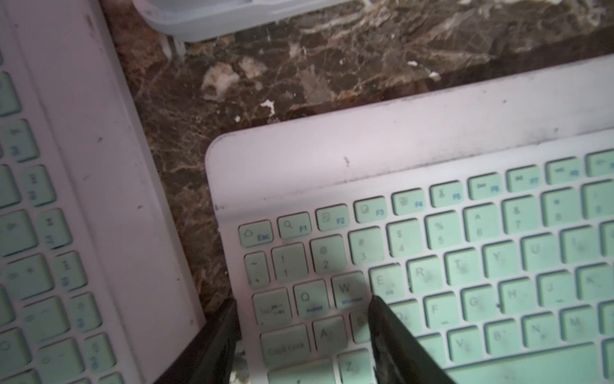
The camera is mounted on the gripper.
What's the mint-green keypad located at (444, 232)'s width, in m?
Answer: About 0.014 m.
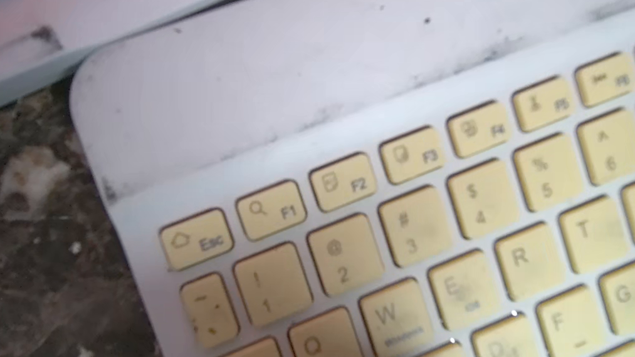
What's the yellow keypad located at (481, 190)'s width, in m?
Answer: About 0.014 m.
